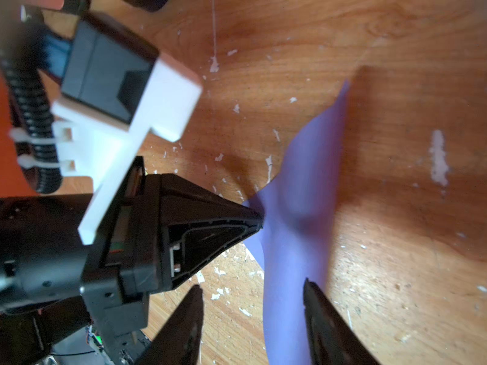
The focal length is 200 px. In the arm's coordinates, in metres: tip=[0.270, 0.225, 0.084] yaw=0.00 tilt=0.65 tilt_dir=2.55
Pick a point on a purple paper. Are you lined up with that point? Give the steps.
Purple paper: pixel (307, 221)
Where the gripper would land if lowered straight down: (298, 248)
Error right in the picture ~ 0.005 m
Error up in the picture ~ 0.018 m
Picture right, in the arm's axes = (cos(yaw), sin(yaw)) = (cos(0.00), sin(0.00)) = (1.000, 0.000)
Picture up, in the arm's axes = (-sin(yaw), cos(yaw)) = (0.000, 1.000)
Move = error right * picture right + error up * picture up = 0.005 * (1.000, 0.000) + 0.018 * (0.000, 1.000) = (0.005, 0.018) m
New position = tip + move = (0.270, 0.225) + (0.005, 0.018) = (0.275, 0.243) m
Length of the move = sqrt(0.005**2 + 0.018**2) = 0.019 m
Lined up (within 0.02 m)? 0.019 < 0.02, so yes
